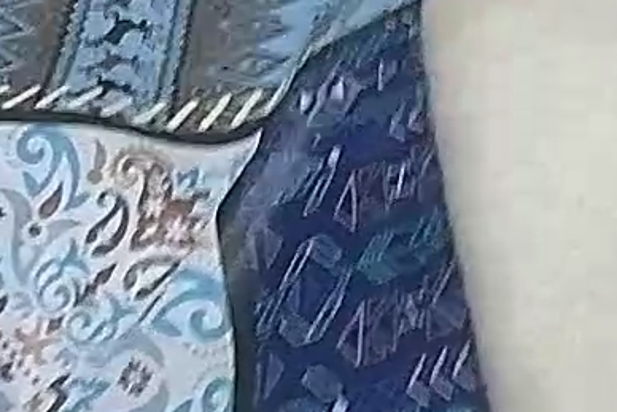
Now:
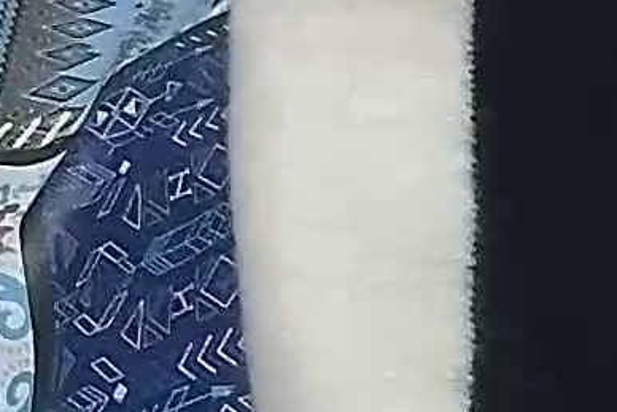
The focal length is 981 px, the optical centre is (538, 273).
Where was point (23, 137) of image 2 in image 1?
[210, 117]
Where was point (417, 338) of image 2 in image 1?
out of view
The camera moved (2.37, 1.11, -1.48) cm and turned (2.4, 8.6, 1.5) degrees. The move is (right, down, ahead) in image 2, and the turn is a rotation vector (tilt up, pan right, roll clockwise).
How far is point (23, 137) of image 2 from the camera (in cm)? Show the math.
Match in image 1: (210, 117)
Lens distortion: too large to triangulate
Depth by eye: about 27.9 cm
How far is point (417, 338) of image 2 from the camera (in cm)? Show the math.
Match in image 1: out of view, so can't triangulate
Depth by eye: about 17.5 cm
